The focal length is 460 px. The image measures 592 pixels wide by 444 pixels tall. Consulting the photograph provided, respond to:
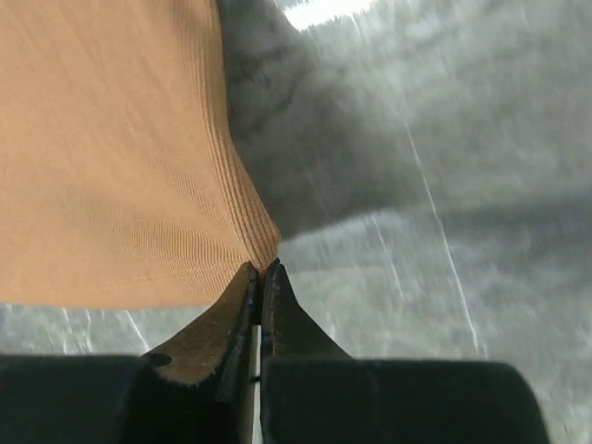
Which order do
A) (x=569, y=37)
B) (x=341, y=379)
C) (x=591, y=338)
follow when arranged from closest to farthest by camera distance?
(x=341, y=379), (x=569, y=37), (x=591, y=338)

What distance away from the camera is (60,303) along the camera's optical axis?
0.933ft

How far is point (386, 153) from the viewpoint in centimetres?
16.1

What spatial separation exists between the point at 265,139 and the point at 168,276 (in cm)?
8.7

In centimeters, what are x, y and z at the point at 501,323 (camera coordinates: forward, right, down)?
(16.5, 7.2, 3.6)

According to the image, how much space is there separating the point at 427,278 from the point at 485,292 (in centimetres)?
2.0

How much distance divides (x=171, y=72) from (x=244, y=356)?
0.438 ft

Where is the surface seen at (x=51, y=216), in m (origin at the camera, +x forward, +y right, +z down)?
(0.258, -0.140, -0.003)

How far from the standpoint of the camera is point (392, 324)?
18.9 centimetres

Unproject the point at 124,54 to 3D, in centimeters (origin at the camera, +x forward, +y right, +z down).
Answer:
(18.6, -7.1, -6.9)

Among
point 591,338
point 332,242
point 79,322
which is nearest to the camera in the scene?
point 591,338

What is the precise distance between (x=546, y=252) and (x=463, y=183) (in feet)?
0.110

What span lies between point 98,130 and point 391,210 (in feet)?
0.455

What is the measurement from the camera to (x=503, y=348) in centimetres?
16.9

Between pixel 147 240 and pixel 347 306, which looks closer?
pixel 347 306

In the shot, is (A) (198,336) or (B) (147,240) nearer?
(A) (198,336)

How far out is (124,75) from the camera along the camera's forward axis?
0.626 ft

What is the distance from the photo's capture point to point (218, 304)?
105 mm

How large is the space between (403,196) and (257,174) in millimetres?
62

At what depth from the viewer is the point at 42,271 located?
0.921 ft

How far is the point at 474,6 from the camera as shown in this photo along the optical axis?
13.1 centimetres

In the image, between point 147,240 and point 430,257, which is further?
point 147,240

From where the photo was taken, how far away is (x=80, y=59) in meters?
0.200
